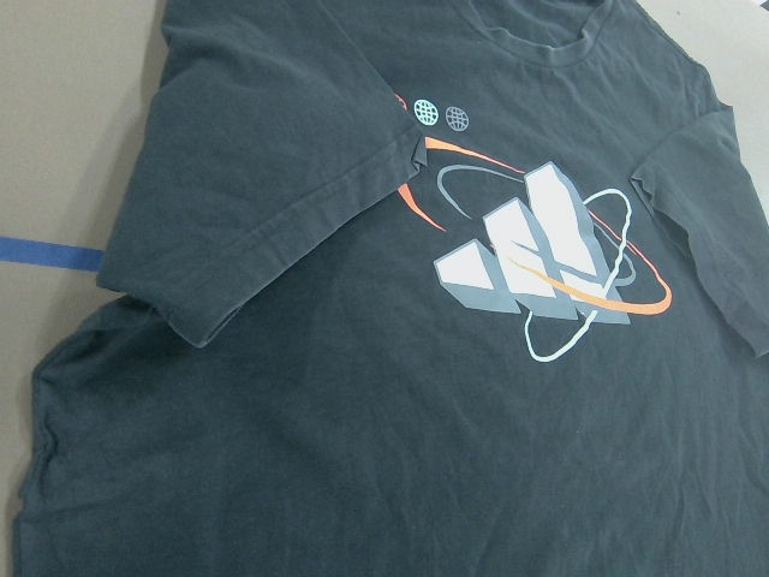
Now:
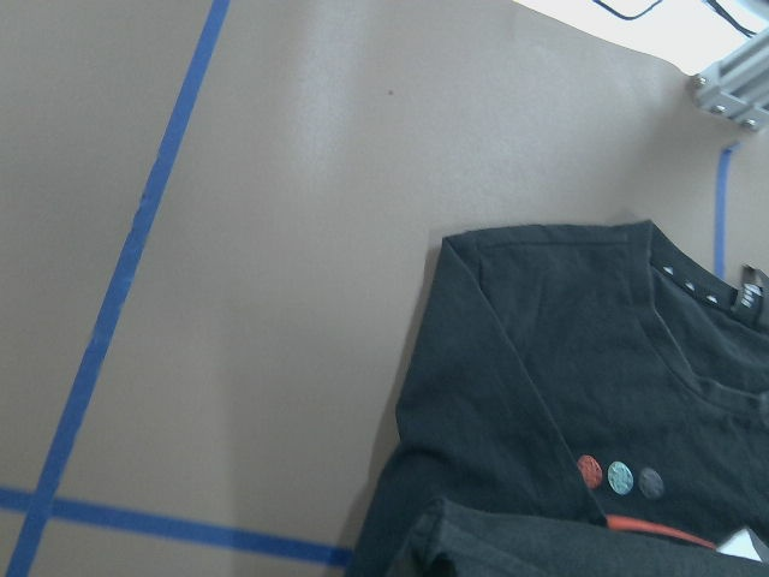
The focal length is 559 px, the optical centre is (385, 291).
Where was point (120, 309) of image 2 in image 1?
out of view
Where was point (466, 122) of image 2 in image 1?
out of view
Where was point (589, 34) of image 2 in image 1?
out of view
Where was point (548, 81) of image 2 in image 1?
out of view
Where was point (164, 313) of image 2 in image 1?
out of view
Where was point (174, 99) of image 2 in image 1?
out of view
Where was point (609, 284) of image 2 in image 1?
out of view
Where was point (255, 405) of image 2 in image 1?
out of view
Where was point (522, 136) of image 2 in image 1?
out of view
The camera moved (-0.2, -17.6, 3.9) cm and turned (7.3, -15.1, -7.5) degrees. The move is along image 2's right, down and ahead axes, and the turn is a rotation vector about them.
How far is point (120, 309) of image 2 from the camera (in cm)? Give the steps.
Same point in image 1: out of view, so can't triangulate
Depth ~ 25.9 cm
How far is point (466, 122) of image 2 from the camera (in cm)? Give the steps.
Same point in image 1: out of view, so can't triangulate
Depth ~ 34.5 cm
